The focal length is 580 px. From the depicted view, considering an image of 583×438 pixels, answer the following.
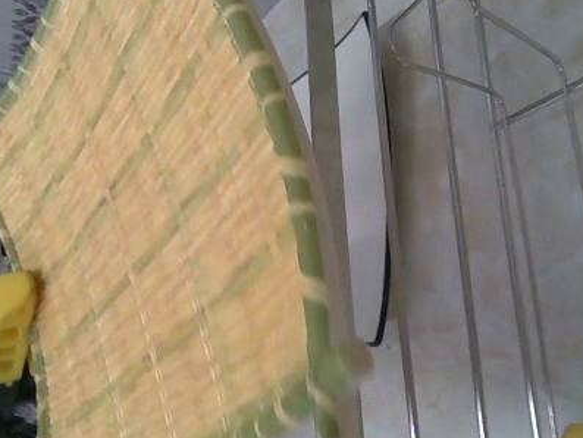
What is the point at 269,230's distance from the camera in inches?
6.11

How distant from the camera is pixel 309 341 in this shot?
0.139m

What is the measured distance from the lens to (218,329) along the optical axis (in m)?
0.176

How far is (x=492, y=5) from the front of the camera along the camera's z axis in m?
0.316

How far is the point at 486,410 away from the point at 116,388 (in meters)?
0.187

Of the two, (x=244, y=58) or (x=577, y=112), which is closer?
(x=244, y=58)

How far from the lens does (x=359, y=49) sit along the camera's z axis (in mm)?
432

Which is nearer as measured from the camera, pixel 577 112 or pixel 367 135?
pixel 577 112

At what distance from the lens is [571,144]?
0.266m

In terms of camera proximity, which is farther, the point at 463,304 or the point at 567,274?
the point at 463,304

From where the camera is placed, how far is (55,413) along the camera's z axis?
0.260 meters

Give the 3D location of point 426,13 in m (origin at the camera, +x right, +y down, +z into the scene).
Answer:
(0.084, -0.127, 0.365)

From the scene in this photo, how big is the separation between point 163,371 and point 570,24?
9.28 inches

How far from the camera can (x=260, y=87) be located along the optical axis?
15.7cm

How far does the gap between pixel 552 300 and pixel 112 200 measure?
20.1 cm

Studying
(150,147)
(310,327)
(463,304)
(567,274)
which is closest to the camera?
(310,327)

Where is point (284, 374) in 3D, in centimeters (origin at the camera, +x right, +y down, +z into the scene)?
(-0.2, 4.0, 14.7)

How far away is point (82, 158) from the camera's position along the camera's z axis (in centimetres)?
24.8

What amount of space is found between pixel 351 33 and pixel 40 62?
24.9cm

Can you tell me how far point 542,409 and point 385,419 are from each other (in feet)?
0.410

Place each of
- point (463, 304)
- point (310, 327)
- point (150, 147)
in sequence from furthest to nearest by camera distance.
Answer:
1. point (463, 304)
2. point (150, 147)
3. point (310, 327)

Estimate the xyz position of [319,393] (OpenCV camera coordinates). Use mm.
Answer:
(7, 41, 136)

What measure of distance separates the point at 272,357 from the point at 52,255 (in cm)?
16.2
